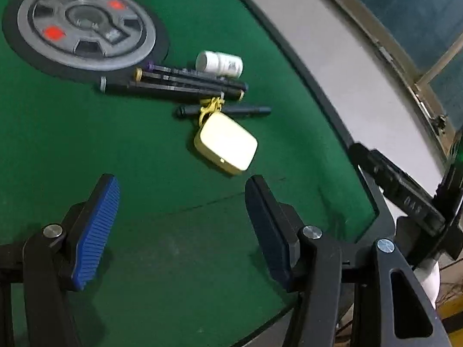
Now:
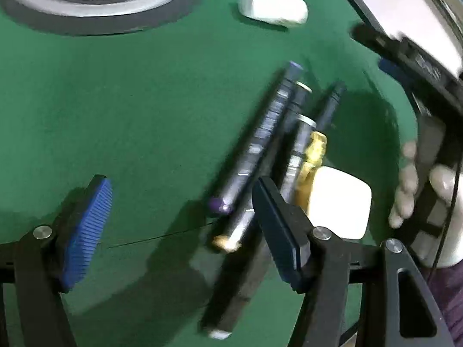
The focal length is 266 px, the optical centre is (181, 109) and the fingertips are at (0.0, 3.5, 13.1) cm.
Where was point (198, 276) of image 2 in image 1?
[175, 262]
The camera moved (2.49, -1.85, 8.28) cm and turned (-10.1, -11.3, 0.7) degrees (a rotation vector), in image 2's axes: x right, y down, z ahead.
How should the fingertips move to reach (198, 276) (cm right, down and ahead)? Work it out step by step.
Same point in image 1: (175, 262)
Lens distortion: too large to triangulate
Estimated depth ≈ 13.3 cm
Right of the camera ≈ 1.0 cm
Down from the camera ≈ 9.8 cm
Offset = (right, down, depth) − fingertips = (1.0, 9.8, 13.3) − (0.0, 3.5, 13.1) = (1.0, 6.3, 0.2) cm
Is that point where the fingertips would close? no
